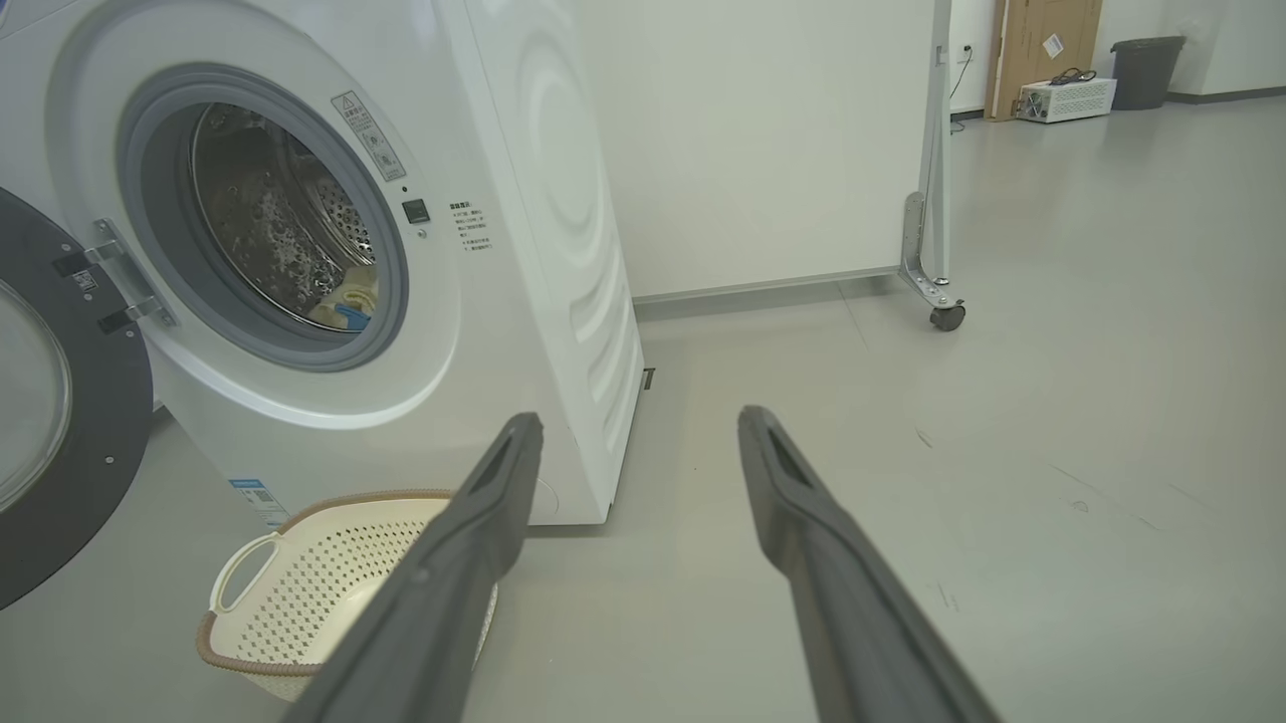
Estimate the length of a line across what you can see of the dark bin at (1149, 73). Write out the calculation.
Actual size ≈ 27.4 cm
Endpoints: (1113, 74), (1173, 73)
Apparent size = √((1173 - 1113)² + (74 - 73)²) = 60 px
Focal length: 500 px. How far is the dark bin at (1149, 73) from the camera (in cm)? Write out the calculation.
Distance from the camera = focal length × actual size / apparent size = 500 × 27.4 / 60 = 228.3 cm
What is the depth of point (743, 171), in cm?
102.2
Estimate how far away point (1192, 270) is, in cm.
100.7
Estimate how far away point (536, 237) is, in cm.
53.5
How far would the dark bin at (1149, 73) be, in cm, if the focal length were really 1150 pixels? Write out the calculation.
Distance from the camera = focal length × actual size / apparent size = 1150 × 27.4 / 60 = 525.2 cm
